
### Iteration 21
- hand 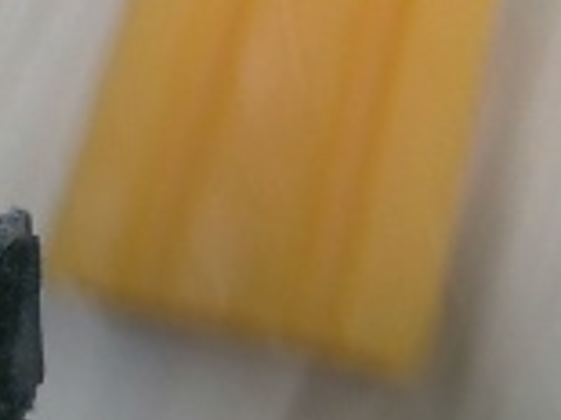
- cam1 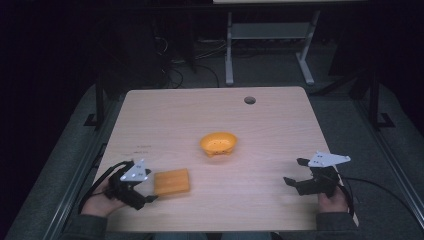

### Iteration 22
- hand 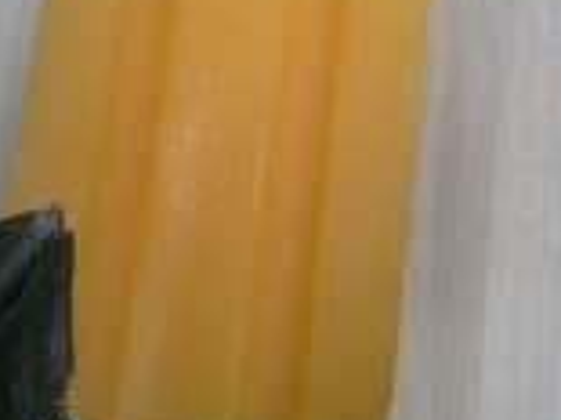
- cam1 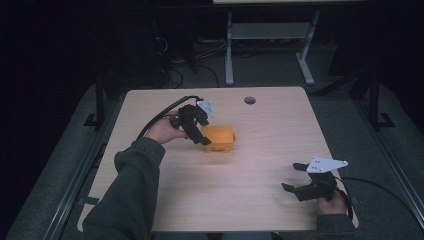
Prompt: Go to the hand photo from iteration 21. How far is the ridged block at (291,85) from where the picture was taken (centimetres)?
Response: 14.6cm.

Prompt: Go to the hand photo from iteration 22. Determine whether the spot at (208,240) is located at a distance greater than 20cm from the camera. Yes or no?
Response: No.

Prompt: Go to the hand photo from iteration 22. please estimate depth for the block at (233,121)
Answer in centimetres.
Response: 13.6cm.

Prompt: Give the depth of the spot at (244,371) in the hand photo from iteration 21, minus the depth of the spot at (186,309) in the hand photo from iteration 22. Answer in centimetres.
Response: 3.2cm.

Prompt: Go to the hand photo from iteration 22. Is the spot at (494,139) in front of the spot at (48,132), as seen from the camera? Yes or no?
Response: No.

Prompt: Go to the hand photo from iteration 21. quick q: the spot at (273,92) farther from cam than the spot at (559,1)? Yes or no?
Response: No.

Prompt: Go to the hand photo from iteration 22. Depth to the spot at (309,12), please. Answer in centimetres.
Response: 14.0cm.

